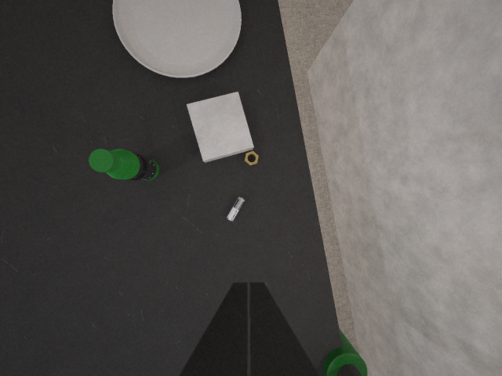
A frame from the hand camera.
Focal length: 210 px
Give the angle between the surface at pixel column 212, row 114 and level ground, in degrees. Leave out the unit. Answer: 0
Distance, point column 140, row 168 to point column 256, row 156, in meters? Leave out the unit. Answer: 0.21
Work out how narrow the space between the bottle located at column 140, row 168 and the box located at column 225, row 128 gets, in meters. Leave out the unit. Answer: 0.09
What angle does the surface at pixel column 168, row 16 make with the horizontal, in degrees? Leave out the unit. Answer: 0
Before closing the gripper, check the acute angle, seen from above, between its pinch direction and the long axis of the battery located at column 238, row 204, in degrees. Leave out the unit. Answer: 59
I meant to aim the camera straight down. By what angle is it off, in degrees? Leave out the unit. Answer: 5
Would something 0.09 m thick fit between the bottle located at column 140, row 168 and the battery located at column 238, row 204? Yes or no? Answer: yes
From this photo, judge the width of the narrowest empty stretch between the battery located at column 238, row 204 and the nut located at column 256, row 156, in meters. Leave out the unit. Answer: 0.07
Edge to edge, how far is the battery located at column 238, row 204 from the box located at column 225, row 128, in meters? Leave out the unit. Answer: 0.09
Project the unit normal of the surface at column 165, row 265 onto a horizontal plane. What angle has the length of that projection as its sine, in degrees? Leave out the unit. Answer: 0
